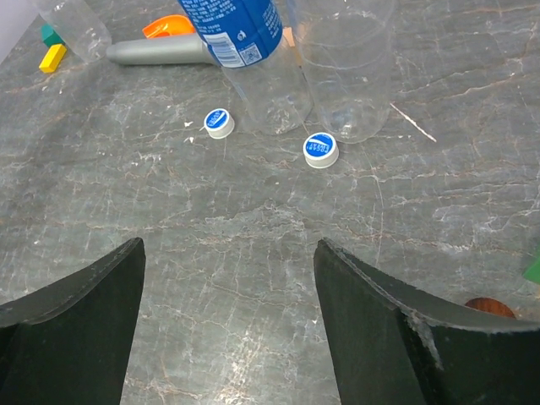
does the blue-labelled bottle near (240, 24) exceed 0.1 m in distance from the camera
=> Yep.
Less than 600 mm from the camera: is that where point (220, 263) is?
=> Yep.
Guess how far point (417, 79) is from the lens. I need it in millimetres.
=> Around 352 mm.
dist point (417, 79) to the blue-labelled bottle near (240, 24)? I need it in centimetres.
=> Around 18.5 cm.
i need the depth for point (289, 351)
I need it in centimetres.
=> Around 27.6 cm.
